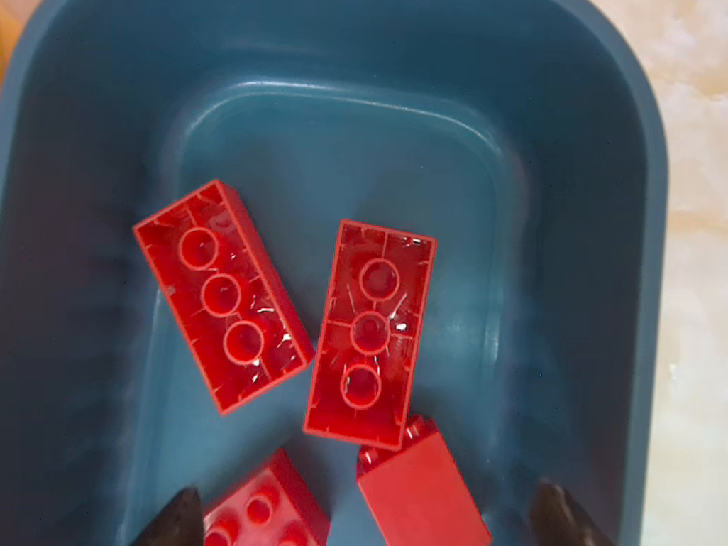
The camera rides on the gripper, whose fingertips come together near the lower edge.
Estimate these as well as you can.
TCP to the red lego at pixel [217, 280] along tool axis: 7.2 cm.
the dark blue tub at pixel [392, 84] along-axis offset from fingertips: 11.7 cm.
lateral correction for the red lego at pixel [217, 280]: Left.
